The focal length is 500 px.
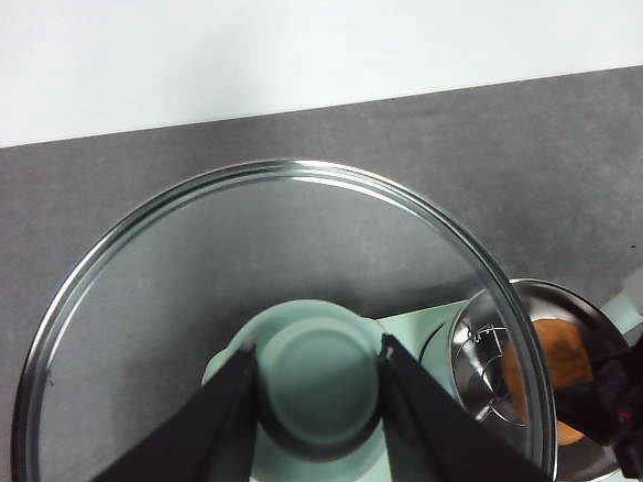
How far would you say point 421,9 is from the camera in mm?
575

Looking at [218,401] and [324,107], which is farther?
[324,107]

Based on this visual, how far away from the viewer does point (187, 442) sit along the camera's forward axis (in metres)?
0.079

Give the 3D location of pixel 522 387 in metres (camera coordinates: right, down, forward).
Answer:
(0.068, 0.050, 0.170)

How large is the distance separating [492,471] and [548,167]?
682 millimetres

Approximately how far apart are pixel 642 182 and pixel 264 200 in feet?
1.773

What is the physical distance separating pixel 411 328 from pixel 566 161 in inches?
14.76

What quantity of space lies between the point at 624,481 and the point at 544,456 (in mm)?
380

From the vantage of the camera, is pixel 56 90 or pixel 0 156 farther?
pixel 0 156

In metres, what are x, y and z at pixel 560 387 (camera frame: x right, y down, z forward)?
(0.186, 0.115, 0.394)

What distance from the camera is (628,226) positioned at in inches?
25.52

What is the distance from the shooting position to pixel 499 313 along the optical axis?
177mm

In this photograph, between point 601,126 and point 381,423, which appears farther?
point 601,126

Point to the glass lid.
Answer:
(235,258)

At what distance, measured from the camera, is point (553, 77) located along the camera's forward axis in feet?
2.499

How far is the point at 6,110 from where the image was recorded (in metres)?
0.534

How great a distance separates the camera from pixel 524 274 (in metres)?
0.595

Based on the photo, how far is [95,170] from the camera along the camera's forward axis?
583mm
